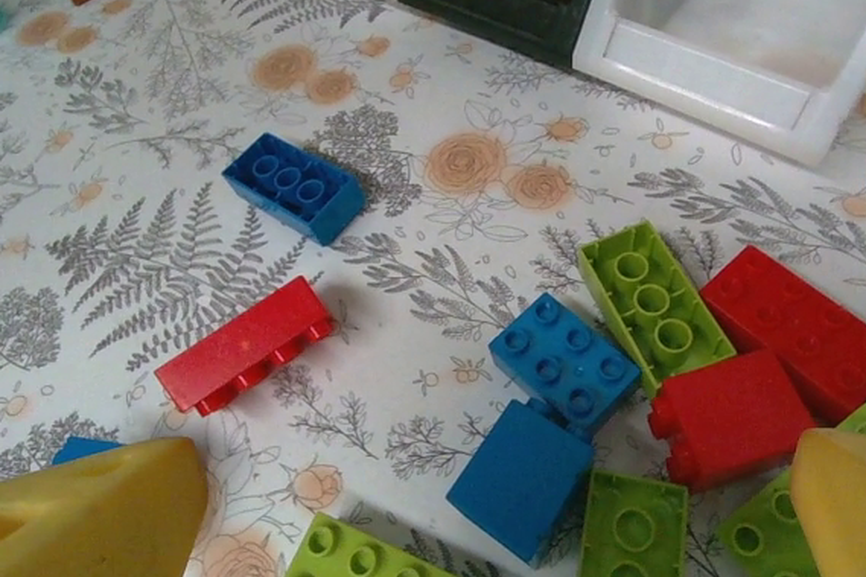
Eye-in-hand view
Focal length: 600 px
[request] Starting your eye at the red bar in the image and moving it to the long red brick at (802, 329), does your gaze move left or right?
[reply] right
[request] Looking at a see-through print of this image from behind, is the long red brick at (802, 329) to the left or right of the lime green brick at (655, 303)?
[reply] left
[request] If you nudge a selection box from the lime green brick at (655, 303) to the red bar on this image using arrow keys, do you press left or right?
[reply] left
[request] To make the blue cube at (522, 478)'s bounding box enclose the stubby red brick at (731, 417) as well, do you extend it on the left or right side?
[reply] right
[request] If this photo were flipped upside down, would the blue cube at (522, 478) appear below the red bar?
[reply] no
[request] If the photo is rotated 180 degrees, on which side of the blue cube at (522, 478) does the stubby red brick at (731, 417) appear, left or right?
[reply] left
